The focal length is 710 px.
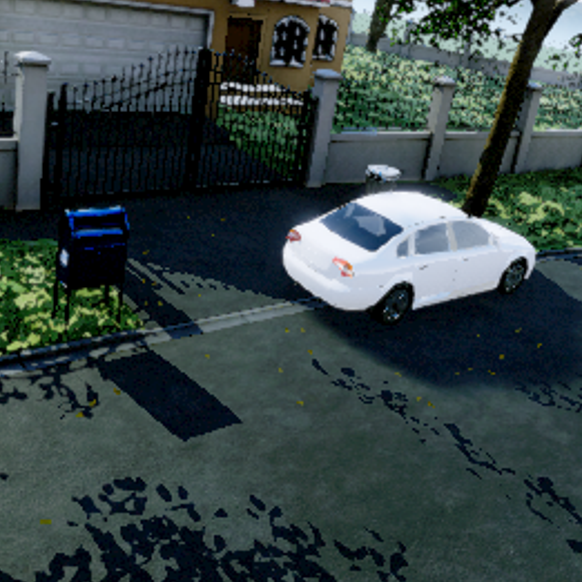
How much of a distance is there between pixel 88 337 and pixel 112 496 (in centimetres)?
266

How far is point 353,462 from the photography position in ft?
24.3

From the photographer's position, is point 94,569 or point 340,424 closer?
point 94,569

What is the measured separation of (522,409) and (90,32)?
39.9ft

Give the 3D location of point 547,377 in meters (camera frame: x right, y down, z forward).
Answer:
(3.39, 1.09, 9.41)

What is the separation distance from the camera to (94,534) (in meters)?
6.23

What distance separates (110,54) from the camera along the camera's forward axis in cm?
1589

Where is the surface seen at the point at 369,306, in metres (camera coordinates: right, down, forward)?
(1.11, 0.16, 9.92)

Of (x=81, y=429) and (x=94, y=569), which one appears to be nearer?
(x=94, y=569)

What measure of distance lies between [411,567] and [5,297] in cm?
577

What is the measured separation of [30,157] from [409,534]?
8.17 m

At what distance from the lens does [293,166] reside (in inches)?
587

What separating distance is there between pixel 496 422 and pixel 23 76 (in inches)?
327

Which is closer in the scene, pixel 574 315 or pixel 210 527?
pixel 210 527

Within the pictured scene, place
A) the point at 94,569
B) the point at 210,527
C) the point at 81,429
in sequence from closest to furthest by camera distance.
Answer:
the point at 94,569
the point at 210,527
the point at 81,429

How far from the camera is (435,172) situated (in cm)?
1739

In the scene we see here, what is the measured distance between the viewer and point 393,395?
8570 mm

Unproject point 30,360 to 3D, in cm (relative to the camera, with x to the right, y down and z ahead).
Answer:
(-281, 67, 833)

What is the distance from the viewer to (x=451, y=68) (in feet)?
139

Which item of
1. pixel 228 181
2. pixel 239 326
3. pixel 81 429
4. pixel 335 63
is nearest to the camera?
pixel 81 429

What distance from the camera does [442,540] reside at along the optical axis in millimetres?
6615

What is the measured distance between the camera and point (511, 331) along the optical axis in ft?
34.5

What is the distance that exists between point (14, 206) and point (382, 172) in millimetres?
6389
